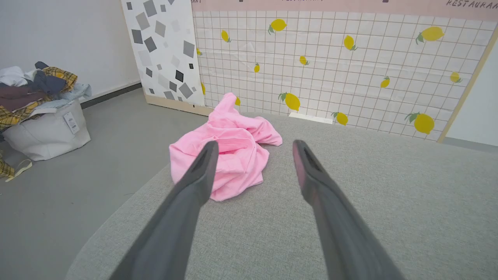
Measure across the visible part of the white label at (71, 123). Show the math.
True size ≈ 10.3 cm
Edges: (66, 113), (76, 132)
Apparent size = sqrt((76 - 66)^2 + (132 - 113)^2) = 21 px
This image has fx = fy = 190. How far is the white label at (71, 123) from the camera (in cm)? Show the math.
Distance = focal length * true size / apparent size = 190 * 10.3 / 21 = 93.2 cm
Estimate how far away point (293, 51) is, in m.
0.872
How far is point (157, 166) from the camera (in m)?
0.891
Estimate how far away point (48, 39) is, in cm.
111.0
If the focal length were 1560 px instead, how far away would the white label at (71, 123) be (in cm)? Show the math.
Distance = focal length * true size / apparent size = 1560 * 10.3 / 21 = 765.1 cm
